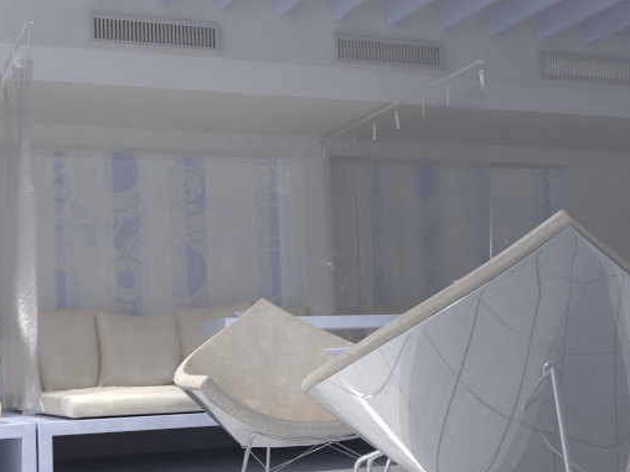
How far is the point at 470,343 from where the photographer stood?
2096mm

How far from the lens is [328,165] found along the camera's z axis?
7231mm

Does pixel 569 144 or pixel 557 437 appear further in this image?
pixel 569 144

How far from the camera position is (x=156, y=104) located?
247 inches

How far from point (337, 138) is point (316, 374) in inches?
204

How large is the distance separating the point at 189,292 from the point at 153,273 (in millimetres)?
268

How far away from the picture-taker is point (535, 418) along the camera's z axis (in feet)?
7.08

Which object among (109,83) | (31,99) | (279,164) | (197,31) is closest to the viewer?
(31,99)

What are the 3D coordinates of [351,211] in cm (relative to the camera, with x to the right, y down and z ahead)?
(23, -15, 693)

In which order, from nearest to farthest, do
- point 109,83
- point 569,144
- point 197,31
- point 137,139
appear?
1. point 109,83
2. point 197,31
3. point 137,139
4. point 569,144

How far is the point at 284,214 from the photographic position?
742 cm

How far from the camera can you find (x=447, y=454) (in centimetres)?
220

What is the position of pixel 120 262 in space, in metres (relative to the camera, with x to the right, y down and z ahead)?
(-1.22, 0.17, 6.93)

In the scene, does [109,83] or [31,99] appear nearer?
[31,99]

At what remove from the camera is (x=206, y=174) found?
7.23 metres

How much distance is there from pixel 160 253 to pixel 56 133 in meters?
1.00

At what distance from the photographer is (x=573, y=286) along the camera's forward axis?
2.05 metres

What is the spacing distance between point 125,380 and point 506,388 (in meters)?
4.51

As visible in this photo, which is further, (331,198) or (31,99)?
(331,198)

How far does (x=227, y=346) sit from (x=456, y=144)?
214 centimetres

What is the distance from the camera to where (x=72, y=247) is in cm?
683

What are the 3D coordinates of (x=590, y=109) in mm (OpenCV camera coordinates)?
(1753, -801, 7038)

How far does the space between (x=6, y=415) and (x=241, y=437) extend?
6.93 ft
